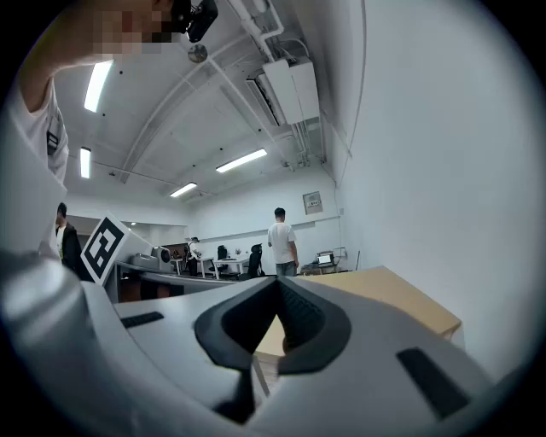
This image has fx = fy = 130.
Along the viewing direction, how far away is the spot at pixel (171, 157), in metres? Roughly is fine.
Maybe 2.5 m.
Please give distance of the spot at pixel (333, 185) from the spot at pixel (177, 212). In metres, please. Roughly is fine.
I get 5.6 m.
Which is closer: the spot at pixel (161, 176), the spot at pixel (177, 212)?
The nearer one is the spot at pixel (161, 176).
